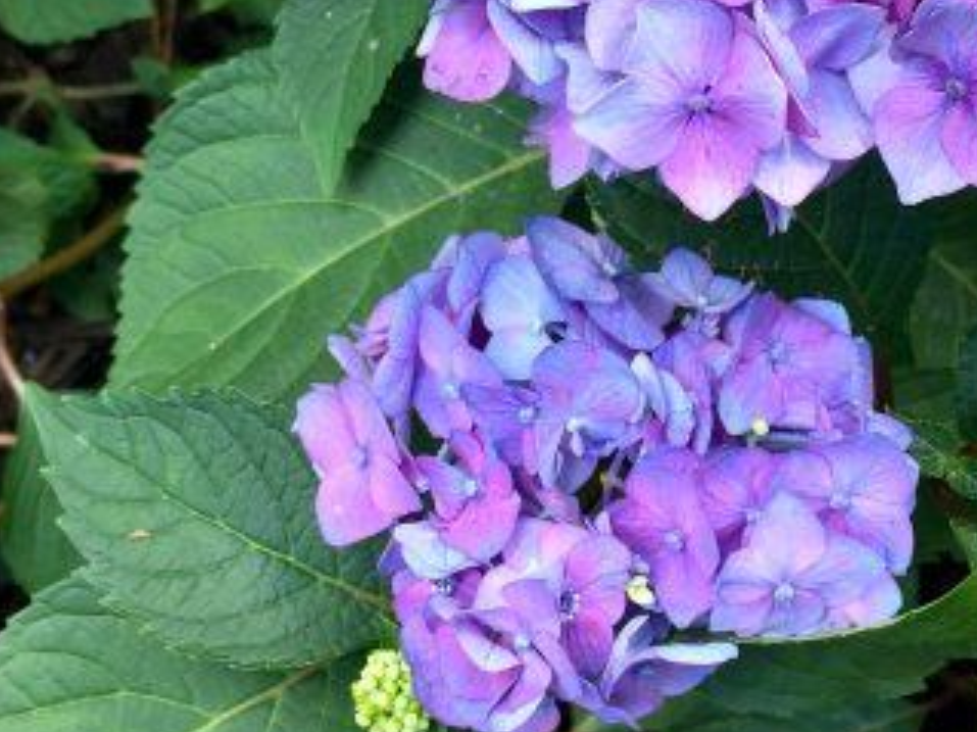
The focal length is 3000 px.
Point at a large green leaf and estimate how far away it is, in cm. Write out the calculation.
Pixel: (295, 228)
Opposite edges: (124, 304), (522, 127)
Size in the image = √((522 − 124)² + (304 − 127)²) = 436 px
True size ≈ 9.3 cm
Depth = focal length × true size ÷ size in the image = 3000 × 9.3 ÷ 436 = 64.0 cm
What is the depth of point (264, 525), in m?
0.560
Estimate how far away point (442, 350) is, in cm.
54.0
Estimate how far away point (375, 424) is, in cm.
53.9
